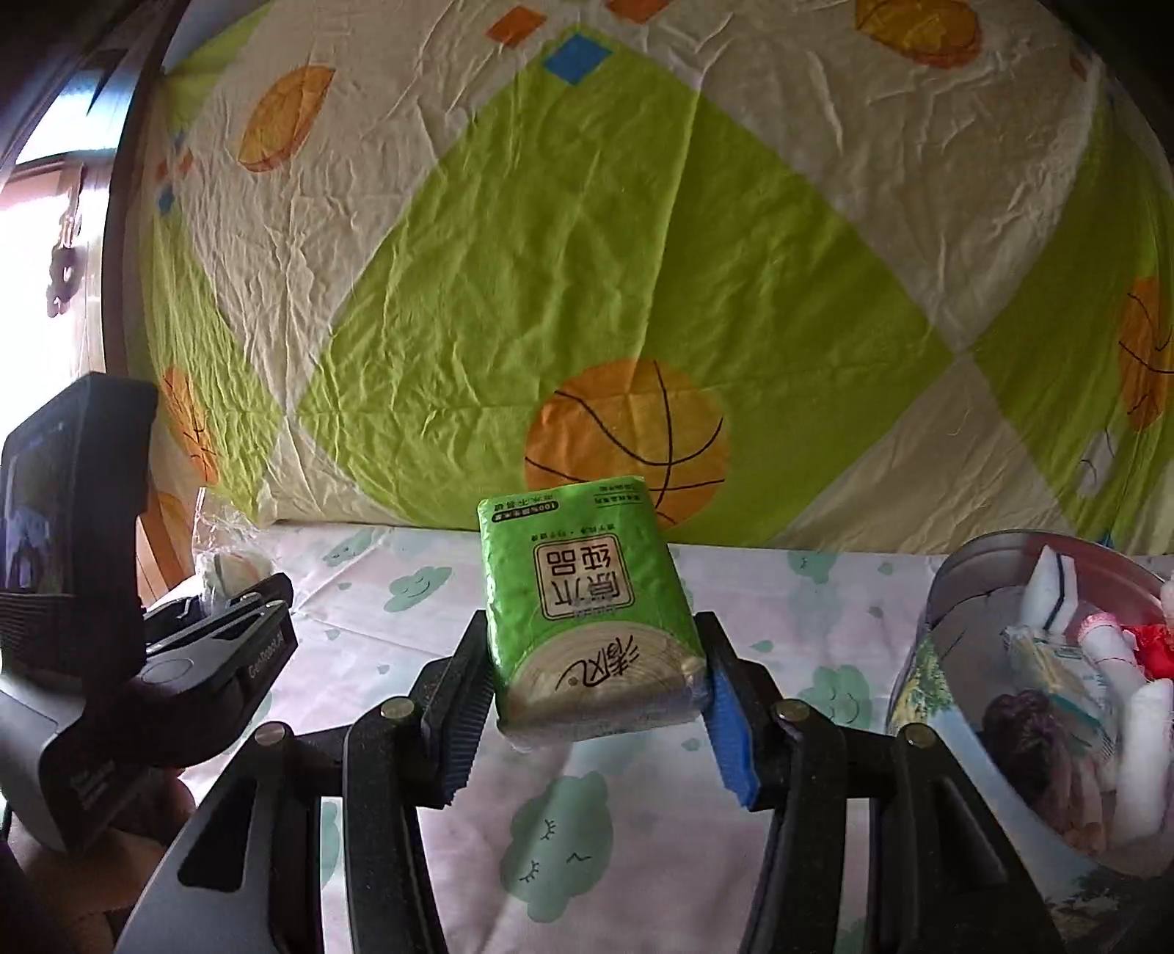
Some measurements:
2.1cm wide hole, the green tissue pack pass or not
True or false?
false

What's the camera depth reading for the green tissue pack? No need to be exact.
10cm

